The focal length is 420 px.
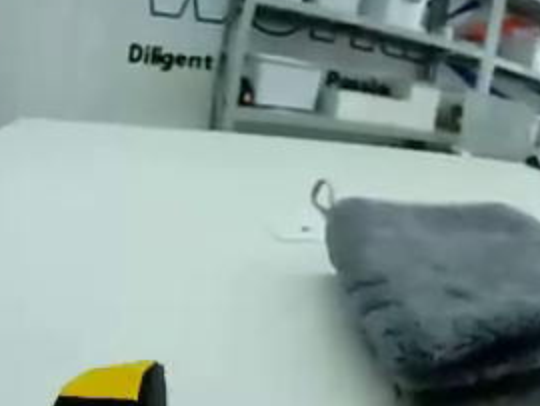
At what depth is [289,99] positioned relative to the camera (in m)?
2.289

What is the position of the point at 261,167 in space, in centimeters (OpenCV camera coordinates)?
(-1.5, -5.5, 66.4)

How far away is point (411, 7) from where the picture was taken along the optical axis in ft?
6.801

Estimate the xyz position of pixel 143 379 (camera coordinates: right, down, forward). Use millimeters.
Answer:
(-38, 47, 107)

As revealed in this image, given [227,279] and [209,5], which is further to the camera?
[209,5]

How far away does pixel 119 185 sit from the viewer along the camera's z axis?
0.484 metres

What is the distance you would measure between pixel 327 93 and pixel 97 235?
230.6cm

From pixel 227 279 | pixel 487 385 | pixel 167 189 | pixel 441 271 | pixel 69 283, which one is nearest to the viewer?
pixel 487 385

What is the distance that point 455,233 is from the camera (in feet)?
0.840

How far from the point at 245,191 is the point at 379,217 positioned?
0.272 meters

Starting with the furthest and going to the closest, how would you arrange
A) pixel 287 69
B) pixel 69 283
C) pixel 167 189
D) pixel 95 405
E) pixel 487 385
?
pixel 287 69
pixel 167 189
pixel 69 283
pixel 487 385
pixel 95 405

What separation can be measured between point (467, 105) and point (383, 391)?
2.201 metres

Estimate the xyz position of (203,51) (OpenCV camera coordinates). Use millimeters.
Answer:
(-444, -885, 2436)

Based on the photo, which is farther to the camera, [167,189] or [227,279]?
[167,189]

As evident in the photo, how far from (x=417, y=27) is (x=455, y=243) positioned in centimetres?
224.8

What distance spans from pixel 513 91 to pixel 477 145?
4.758 ft

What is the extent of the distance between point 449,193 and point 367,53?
2312 millimetres

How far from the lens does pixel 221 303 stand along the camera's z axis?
26.5 cm

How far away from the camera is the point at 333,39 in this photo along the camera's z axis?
8.563 ft

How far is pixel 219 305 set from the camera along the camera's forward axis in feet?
0.858

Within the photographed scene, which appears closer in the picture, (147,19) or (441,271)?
(441,271)

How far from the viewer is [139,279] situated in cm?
28.1

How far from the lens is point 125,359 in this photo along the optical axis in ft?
0.653
